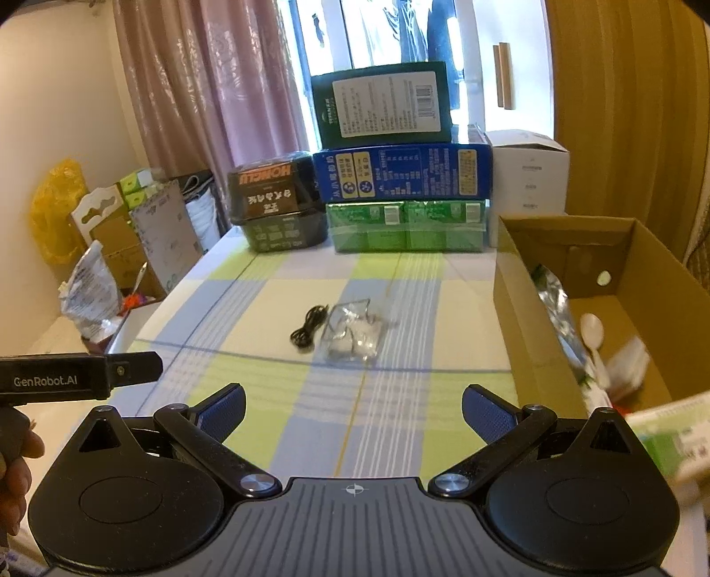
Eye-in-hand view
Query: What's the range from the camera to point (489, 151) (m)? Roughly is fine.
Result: 0.42 m
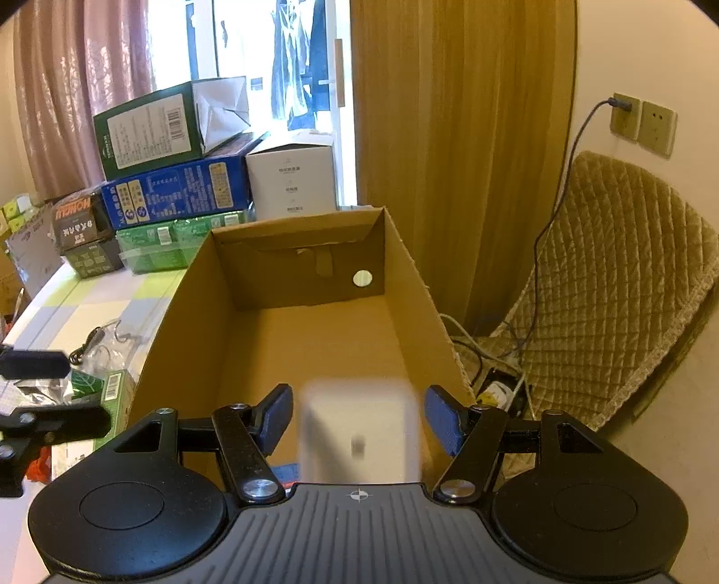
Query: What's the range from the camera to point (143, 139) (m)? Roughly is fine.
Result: 0.39 m
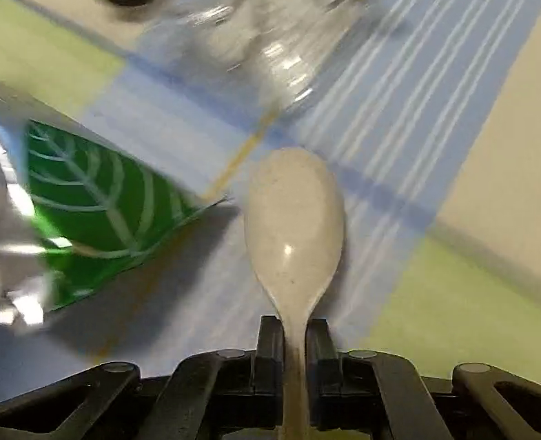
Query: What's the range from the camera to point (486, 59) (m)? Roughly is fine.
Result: 0.21 m
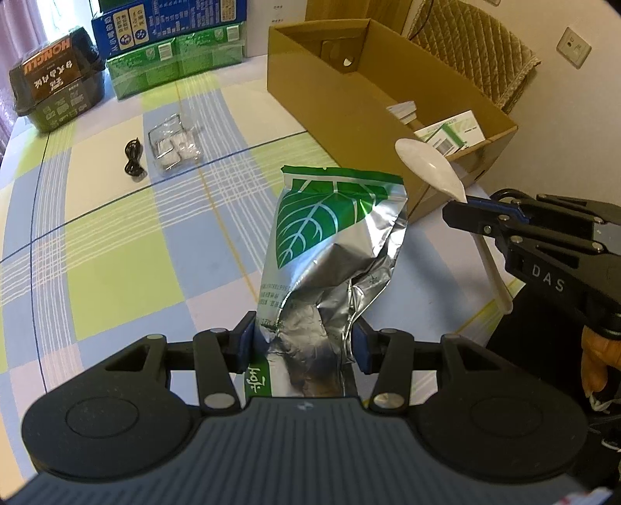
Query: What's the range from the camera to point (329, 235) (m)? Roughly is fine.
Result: 0.13 m
